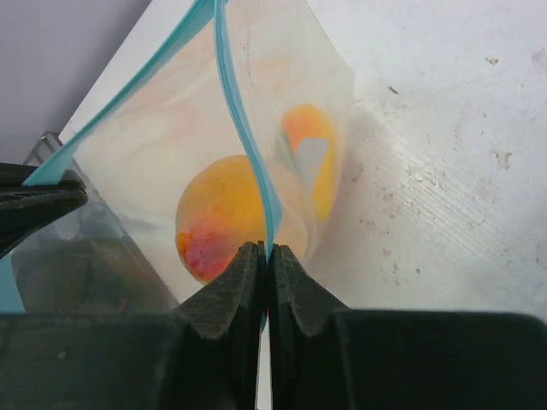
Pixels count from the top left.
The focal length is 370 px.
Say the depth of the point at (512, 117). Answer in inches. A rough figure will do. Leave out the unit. 13
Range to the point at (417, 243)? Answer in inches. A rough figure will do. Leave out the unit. 14
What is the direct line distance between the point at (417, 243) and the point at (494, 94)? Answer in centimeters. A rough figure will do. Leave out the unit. 16
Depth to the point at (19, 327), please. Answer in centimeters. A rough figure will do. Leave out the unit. 3
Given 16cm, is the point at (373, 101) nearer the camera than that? nope
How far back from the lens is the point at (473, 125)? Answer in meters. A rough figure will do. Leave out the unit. 0.35
